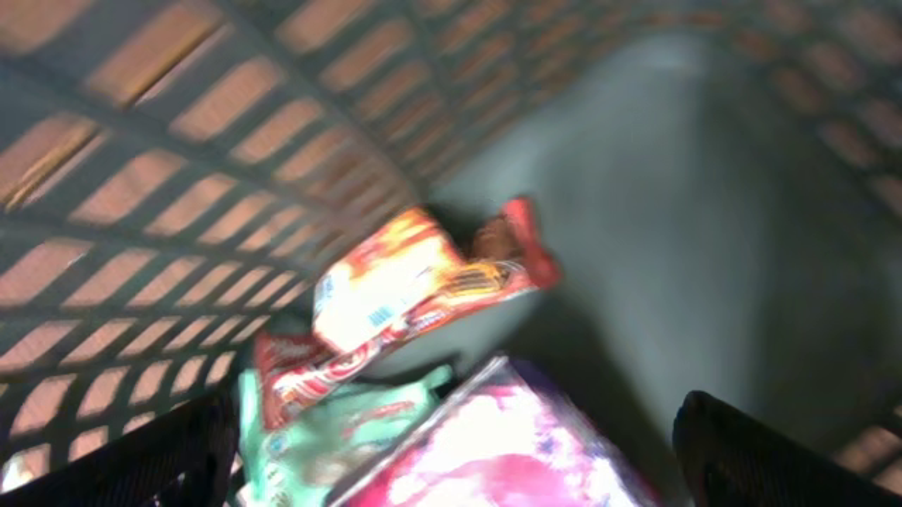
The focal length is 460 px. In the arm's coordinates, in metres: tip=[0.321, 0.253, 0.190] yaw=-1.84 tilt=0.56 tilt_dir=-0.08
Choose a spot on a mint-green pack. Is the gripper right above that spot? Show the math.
Mint-green pack: at (302, 457)
Spot straight below the gripper: (485, 339)
Offset right in the picture ~ -0.094 m
Offset up in the picture ~ -0.060 m
Picture right, in the arm's axes = (cos(yaw), sin(yaw)) = (cos(-1.84), sin(-1.84)) = (-0.266, -0.964)
Picture up, in the arm's axes = (-sin(yaw), cos(yaw)) = (0.964, -0.266)
Move = offset right * picture right + offset up * picture up = -0.094 * (-0.266, -0.964) + (-0.060) * (0.964, -0.266) = (-0.033, 0.107) m
Target = tip + move = (0.321, 0.253) + (-0.033, 0.107) = (0.288, 0.360) m
Length of the move = sqrt((-0.033)**2 + 0.107**2) = 0.112 m
Lined up (within 0.02 m)? 0.112 >= 0.02, so no
